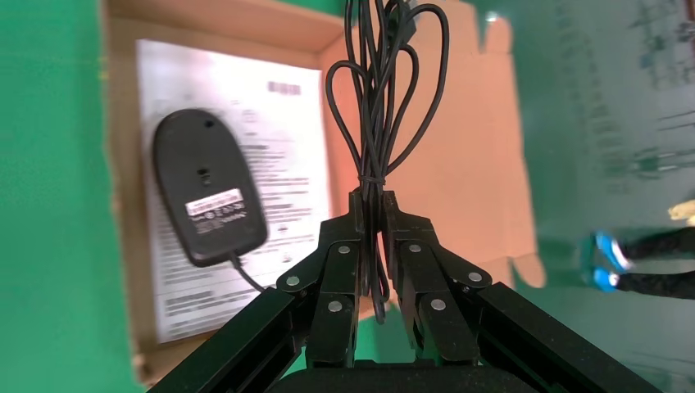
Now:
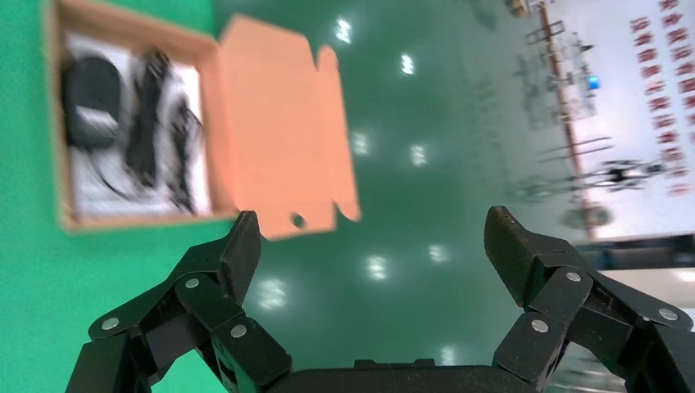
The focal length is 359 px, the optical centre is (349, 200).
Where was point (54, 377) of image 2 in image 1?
out of view
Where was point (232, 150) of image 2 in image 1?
hidden
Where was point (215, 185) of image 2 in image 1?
hidden
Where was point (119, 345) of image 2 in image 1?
on the gripper
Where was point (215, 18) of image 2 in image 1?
out of view
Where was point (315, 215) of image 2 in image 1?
hidden
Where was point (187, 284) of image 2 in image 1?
on the gripper
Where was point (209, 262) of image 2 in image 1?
on the gripper
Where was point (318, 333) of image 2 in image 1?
out of view
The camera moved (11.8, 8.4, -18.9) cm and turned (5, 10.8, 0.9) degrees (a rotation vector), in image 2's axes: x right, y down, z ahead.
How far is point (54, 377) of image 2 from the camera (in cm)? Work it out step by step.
Same point in image 1: out of view, so can't triangulate
Depth by eye ≈ 34.5 cm
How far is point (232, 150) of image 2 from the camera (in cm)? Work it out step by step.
Same point in image 1: hidden, so can't triangulate
Depth by eye ≈ 47.3 cm
